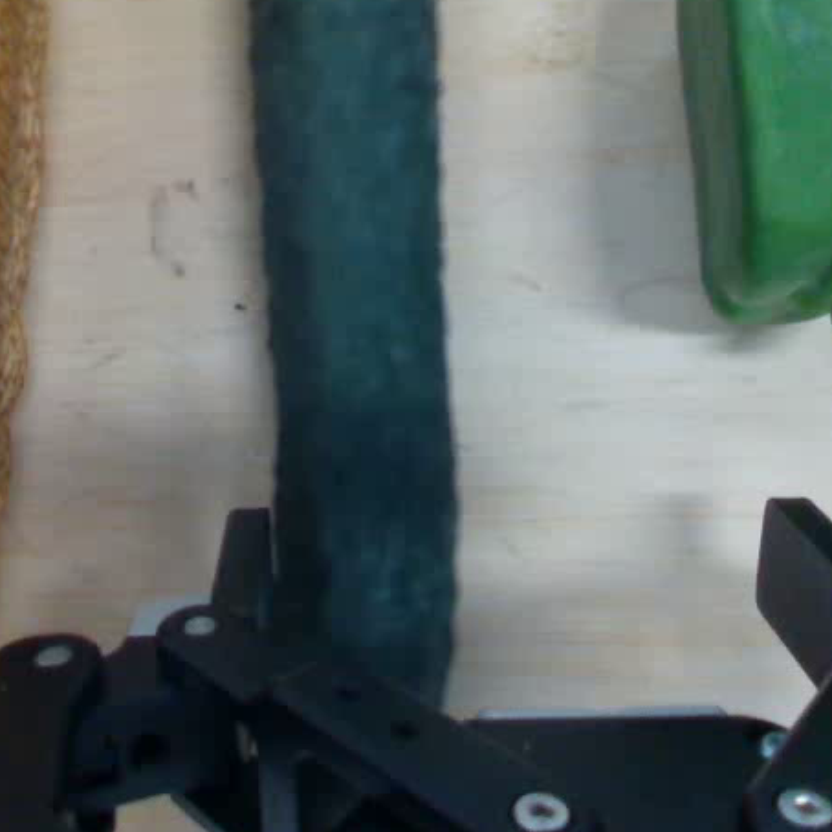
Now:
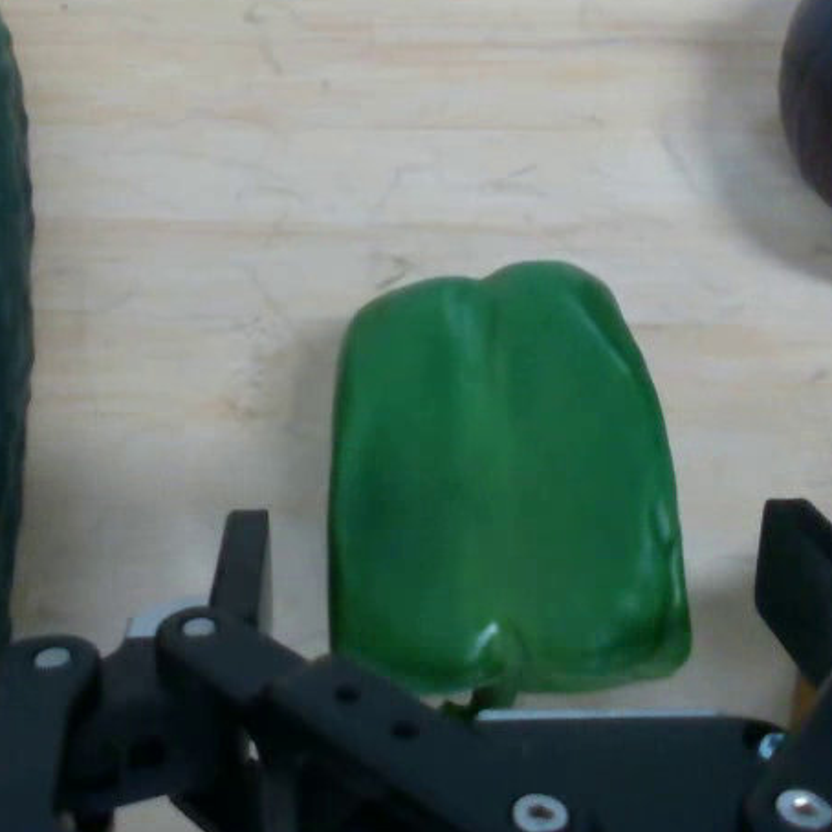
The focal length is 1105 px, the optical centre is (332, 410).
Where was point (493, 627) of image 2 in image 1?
out of view
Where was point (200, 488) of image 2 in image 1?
[508, 146]
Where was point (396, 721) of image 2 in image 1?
on the gripper
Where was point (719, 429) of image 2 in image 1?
out of view
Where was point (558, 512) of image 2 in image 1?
out of view
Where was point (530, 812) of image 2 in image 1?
on the gripper
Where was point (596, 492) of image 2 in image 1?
out of view
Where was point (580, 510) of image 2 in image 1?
out of view
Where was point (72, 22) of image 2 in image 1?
out of view
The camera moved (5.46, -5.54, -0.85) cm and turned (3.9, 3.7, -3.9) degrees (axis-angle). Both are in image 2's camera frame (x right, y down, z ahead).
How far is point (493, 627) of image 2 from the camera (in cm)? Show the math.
In image 1: out of view, so can't triangulate
Depth by eye: about 18.2 cm
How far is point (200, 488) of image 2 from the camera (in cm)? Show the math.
In image 1: (508, 146)
Lens distortion: small
With the camera's turn undone = (508, 146) rotated by (-3.9, -3.7, 3.9) degrees = (448, 236)
Disparity in y = 236 - 488 = -252 px
Pixels from centre = 236 - 410 = -174 px
Depth = (focal length * move down - pixels from centre * move ahead) / disparity = (1105 * (-5.54) - (-174) * (-0.85)) / (-252) = (-6121.7 - 147.9) / (-252) = -6269.6 / (-252) = 24.9 cm
